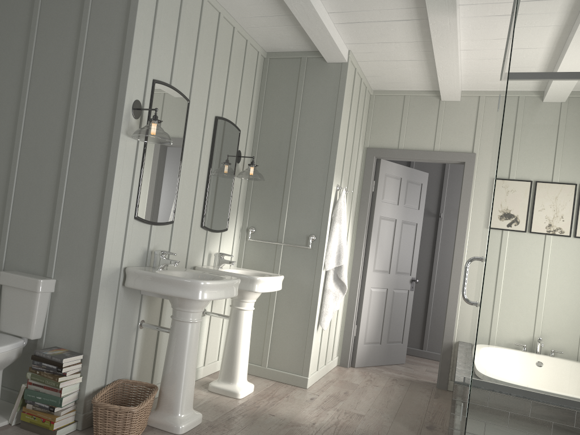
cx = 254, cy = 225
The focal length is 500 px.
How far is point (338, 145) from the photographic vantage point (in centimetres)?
410

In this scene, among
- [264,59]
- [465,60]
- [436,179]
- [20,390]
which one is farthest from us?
[436,179]

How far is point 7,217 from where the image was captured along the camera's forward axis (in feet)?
10.0

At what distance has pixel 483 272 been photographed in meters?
1.93

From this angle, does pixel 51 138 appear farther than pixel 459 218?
No

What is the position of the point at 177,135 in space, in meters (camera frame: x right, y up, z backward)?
(-0.51, 0.58, -3.25)

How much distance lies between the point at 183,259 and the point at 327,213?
50.2 inches

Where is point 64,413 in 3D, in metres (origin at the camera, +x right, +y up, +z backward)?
(-1.00, -0.99, -2.64)

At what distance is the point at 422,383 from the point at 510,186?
332cm

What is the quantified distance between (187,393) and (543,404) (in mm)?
1863

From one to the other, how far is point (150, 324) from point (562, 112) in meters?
2.41

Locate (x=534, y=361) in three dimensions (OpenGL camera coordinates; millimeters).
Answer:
(1030, -500, -1843)

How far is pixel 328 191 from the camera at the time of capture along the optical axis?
4.10m

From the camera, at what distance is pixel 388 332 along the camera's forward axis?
5.26 meters

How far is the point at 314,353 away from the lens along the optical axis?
165 inches

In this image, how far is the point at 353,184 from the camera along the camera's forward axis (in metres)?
4.81

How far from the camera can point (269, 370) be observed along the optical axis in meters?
4.18

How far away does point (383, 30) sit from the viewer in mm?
3643

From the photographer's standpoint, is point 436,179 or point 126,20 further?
point 436,179

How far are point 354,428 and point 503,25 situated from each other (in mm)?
2854

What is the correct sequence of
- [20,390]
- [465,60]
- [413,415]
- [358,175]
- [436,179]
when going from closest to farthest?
1. [20,390]
2. [413,415]
3. [465,60]
4. [358,175]
5. [436,179]

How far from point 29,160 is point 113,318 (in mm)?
1086

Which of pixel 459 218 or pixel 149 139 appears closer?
pixel 149 139
